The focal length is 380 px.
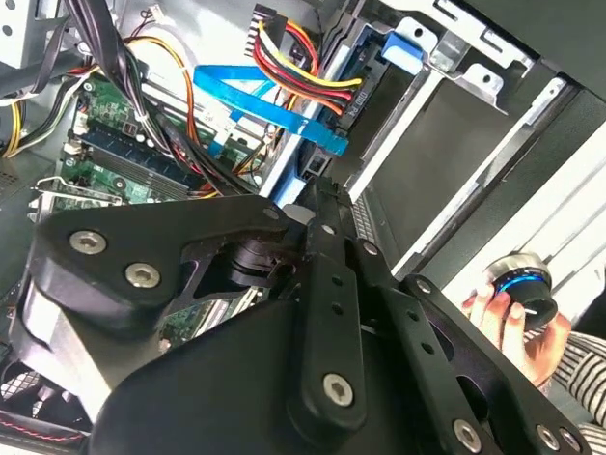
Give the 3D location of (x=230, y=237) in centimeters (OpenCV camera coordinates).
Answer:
(-1.8, 0.2, 9.6)

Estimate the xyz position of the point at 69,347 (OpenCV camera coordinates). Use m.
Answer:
(-0.041, 0.021, 0.067)

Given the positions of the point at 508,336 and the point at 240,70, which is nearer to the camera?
the point at 240,70

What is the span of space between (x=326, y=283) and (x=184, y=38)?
27.3 centimetres

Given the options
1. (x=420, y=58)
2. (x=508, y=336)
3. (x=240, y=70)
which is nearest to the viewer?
(x=420, y=58)

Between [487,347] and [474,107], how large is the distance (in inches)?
6.66

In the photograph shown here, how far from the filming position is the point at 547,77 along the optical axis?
148mm

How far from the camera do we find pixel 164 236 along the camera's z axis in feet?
0.268

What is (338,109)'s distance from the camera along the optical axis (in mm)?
165

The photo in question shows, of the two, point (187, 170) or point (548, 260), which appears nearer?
point (187, 170)

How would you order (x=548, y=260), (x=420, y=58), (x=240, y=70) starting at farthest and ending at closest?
(x=548, y=260), (x=240, y=70), (x=420, y=58)

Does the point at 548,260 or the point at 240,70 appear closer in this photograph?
the point at 240,70

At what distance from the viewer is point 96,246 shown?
0.070 m

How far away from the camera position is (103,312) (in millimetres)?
65

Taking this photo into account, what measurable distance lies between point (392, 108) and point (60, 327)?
0.151 metres

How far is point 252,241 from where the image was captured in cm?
10.4

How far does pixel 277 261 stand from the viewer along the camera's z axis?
109 millimetres

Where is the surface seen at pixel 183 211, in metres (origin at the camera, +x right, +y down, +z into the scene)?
(-0.029, -0.004, 0.093)

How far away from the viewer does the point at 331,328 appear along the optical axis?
0.075 meters

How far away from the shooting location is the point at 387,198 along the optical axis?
0.984 ft

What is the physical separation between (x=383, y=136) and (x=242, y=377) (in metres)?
0.139

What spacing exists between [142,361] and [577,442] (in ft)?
0.296

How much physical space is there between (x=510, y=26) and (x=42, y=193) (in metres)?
0.346
